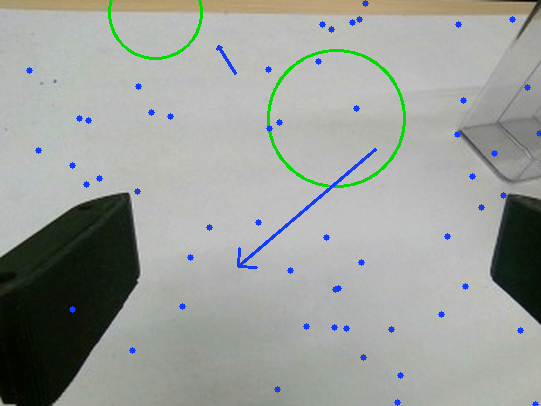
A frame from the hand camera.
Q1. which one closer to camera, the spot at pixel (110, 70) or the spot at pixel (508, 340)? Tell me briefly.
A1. The nearer one is the spot at pixel (508, 340).

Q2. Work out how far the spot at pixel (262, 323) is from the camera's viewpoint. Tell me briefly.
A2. Approximately 16.4 cm.

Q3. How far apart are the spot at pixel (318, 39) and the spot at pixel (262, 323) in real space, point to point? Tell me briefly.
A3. Around 27.6 cm.

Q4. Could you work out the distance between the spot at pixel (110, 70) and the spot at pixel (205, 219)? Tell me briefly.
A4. Close to 14.9 cm.

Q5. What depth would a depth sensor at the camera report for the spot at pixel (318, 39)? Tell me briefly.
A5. Its depth is about 34.0 cm.

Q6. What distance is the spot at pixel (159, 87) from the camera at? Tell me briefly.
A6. Somewhere near 26.3 cm.

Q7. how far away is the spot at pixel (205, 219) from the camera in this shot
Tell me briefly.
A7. Its depth is about 19.7 cm.

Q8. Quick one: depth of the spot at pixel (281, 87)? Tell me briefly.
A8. Its depth is about 28.3 cm.

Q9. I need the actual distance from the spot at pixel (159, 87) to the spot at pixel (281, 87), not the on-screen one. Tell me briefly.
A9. Around 9.0 cm.

